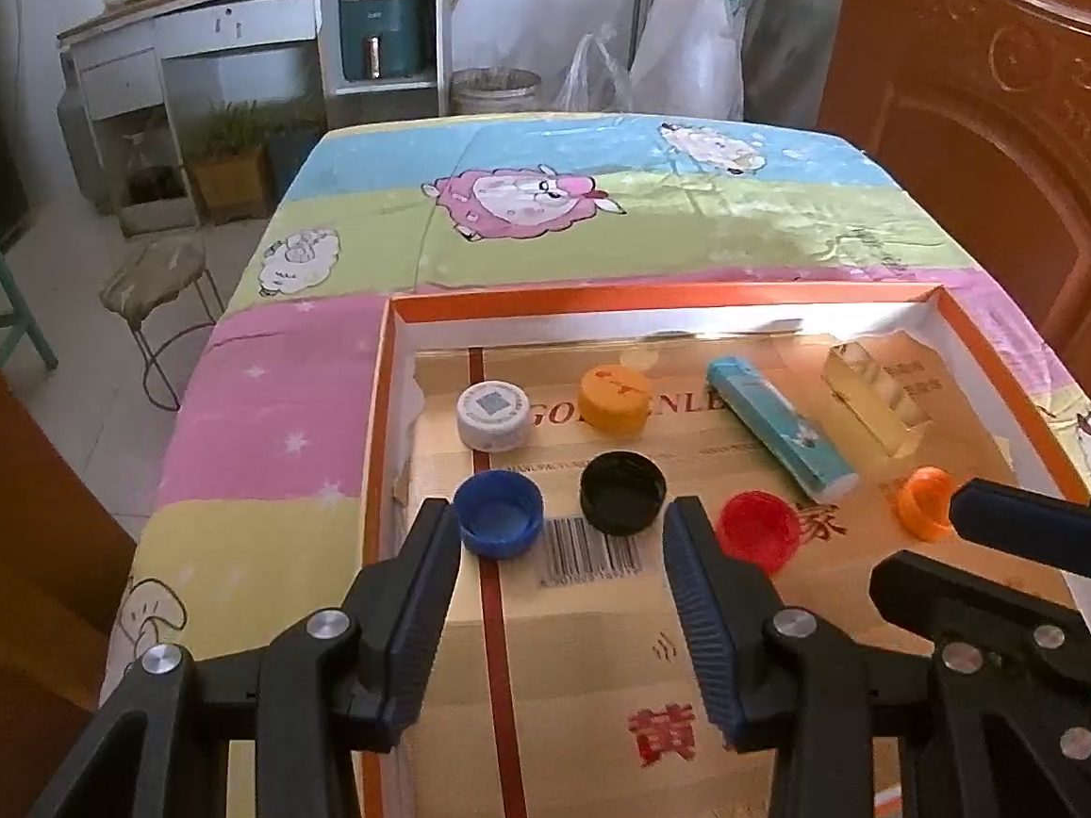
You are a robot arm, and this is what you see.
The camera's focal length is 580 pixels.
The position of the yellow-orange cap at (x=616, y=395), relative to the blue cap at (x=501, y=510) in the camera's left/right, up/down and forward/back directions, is 4.2 centimetres to the right, 3.7 centimetres up and 4.3 centimetres forward.
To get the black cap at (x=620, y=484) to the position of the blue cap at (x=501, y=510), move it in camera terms 4.1 centimetres to the left, 0.7 centimetres down and 0.8 centimetres back.
